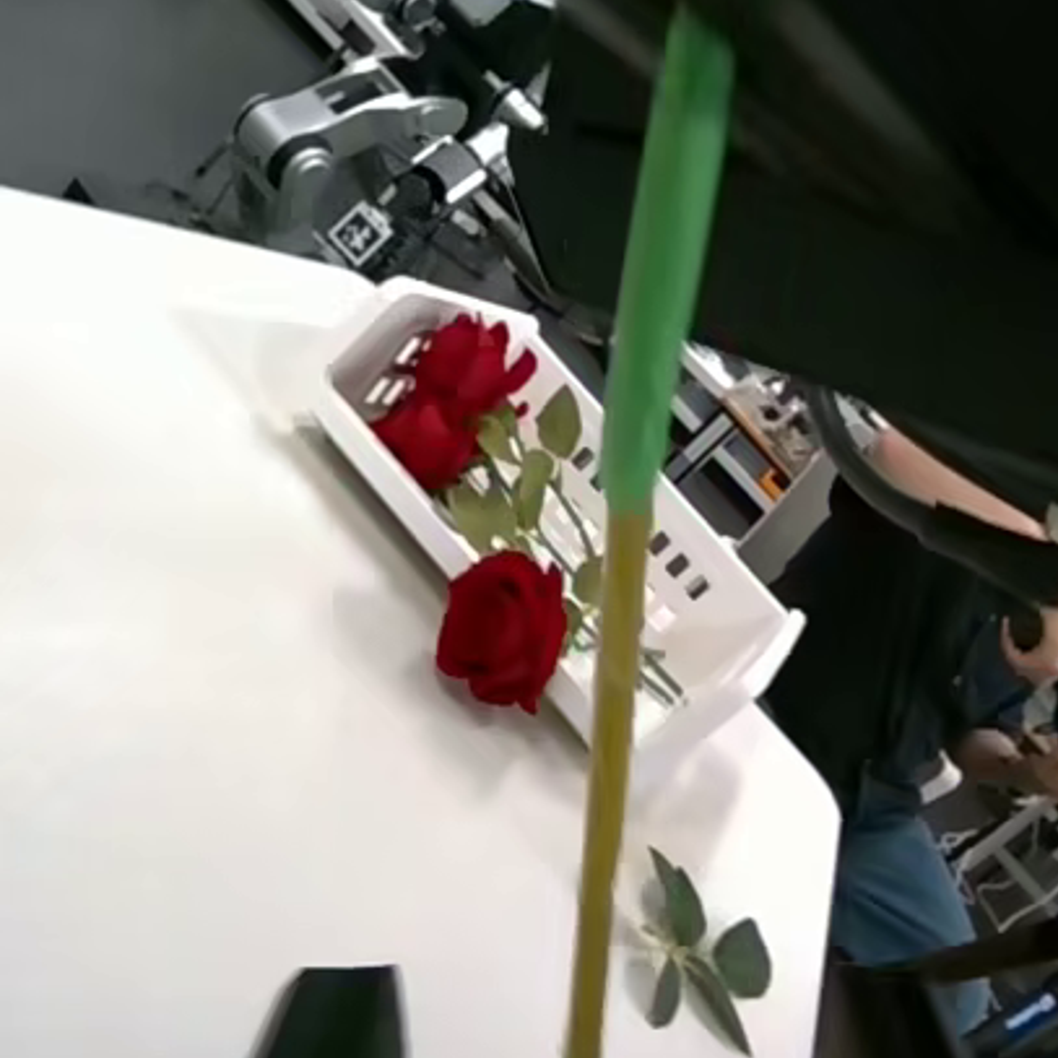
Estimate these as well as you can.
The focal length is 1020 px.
- proximity winner the red rose at [508, 630] vs the red flower at [466, 365]: The red rose.
